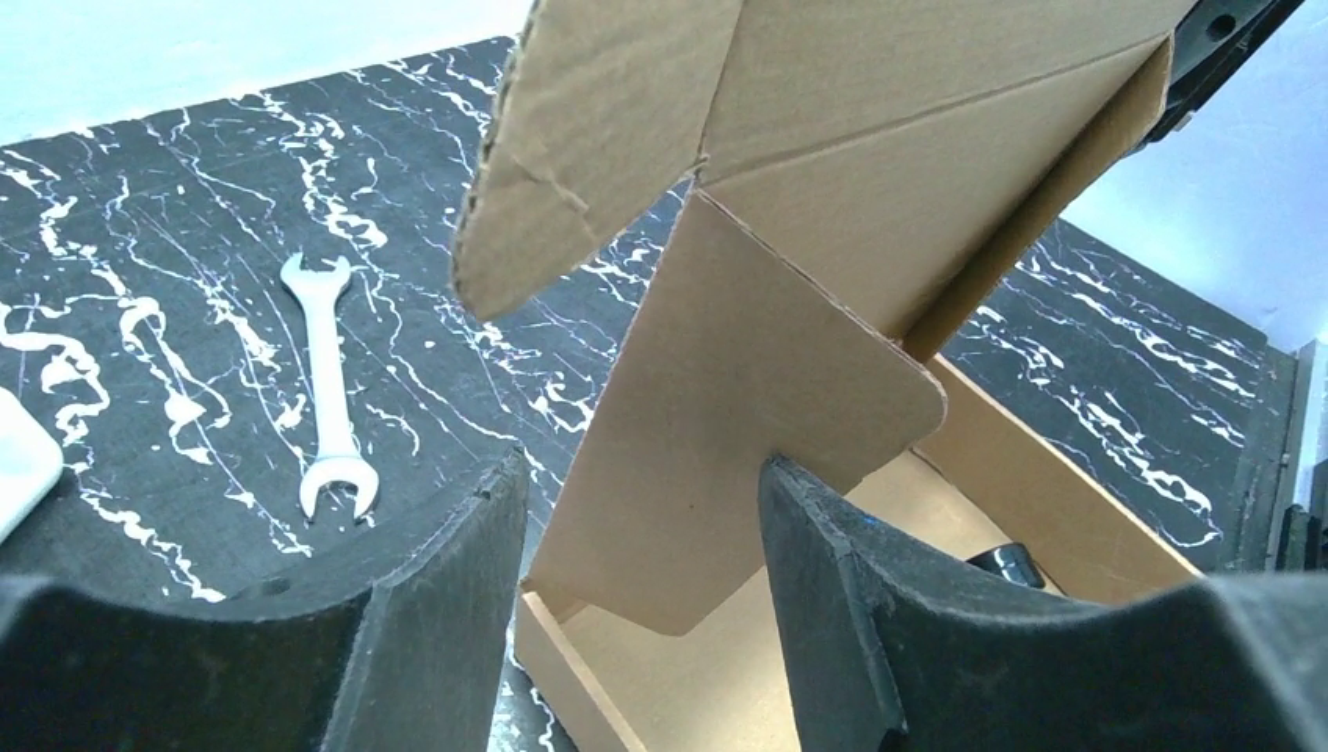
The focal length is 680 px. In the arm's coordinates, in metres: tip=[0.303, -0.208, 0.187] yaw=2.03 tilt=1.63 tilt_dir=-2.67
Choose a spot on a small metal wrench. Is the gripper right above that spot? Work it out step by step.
Small metal wrench: pixel (315, 289)
Going straight down, the gripper lands at: (574, 658)
Error right in the picture ≈ -0.161 m
Error up in the picture ≈ 0.212 m
Picture right, in the arm's axes = (cos(yaw), sin(yaw)) = (cos(2.03), sin(2.03)) = (-0.443, 0.896)
Picture up, in the arm's axes = (-sin(yaw), cos(yaw)) = (-0.896, -0.443)
Move = error right * picture right + error up * picture up = -0.161 * (-0.443, 0.896) + 0.212 * (-0.896, -0.443) = (-0.119, -0.238) m
Target = tip + move = (0.303, -0.208) + (-0.119, -0.238) = (0.184, -0.446) m
Distance to move = sqrt((-0.119)^2 + (-0.238)^2) = 0.266 m
Lined up (within 0.02 m)? 0.266 >= 0.02, so no
